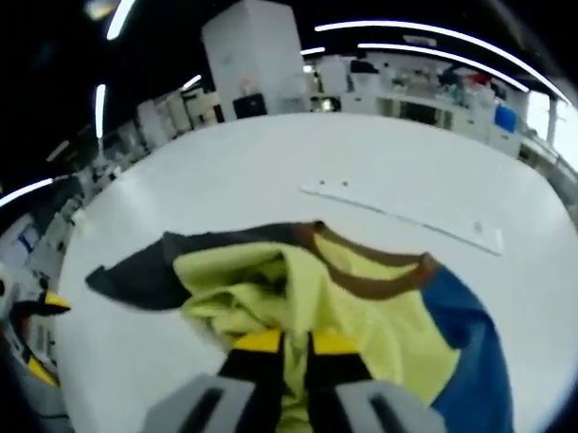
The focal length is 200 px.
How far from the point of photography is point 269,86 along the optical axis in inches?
83.66

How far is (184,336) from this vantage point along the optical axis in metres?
0.143

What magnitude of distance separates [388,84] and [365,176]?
4.682 m

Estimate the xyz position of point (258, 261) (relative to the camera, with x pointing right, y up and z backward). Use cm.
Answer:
(-2.2, -3.1, -13.7)

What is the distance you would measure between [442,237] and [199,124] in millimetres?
6149

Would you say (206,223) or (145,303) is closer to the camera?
(145,303)

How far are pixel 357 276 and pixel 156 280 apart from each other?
23.1 centimetres

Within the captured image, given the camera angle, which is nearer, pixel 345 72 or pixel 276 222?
pixel 276 222

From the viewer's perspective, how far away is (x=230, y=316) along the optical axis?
12.6 cm

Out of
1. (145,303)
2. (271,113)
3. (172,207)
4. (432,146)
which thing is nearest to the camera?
(145,303)

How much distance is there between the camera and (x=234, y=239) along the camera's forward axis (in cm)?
23.0

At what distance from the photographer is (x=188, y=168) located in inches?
21.61

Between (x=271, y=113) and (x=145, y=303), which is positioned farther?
(x=271, y=113)

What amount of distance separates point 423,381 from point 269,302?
128mm

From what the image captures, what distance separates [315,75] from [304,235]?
244.7 centimetres

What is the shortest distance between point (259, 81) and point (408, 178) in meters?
2.466

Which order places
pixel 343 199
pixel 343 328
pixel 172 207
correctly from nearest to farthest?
pixel 343 328, pixel 343 199, pixel 172 207

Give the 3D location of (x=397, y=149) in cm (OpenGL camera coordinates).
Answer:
(24.2, 15.9, -38.5)

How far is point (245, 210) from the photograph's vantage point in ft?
0.937

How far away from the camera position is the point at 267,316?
117 millimetres

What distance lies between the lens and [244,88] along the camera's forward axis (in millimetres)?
2167

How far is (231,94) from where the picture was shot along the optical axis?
2.336 m

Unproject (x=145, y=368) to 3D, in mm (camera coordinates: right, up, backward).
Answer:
(-145, -143, -113)
